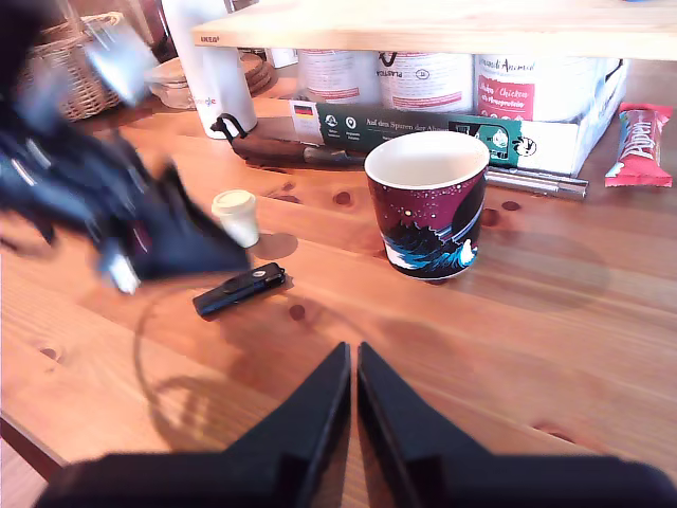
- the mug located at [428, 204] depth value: 31 cm.
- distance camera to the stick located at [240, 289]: 36 cm.
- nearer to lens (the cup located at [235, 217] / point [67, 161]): Point [67, 161].
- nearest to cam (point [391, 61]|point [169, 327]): Point [169, 327].
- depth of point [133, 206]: 26 cm.
